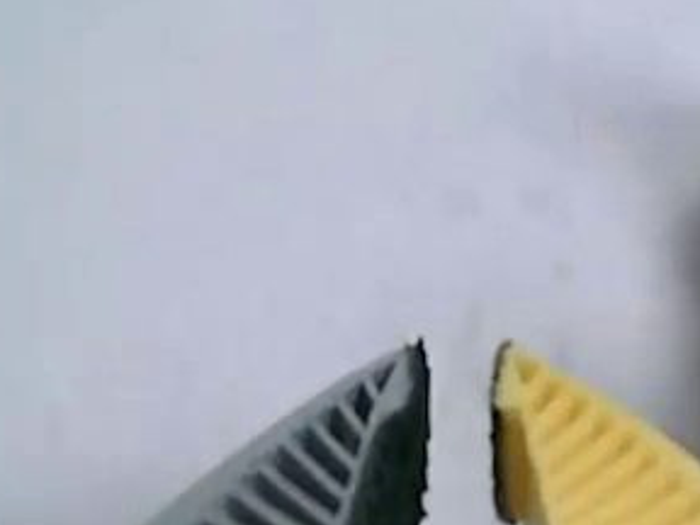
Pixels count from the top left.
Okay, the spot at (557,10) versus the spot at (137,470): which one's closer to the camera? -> the spot at (137,470)
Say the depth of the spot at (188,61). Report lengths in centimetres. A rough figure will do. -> roughly 33 cm
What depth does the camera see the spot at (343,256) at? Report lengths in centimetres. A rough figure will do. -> roughly 28 cm
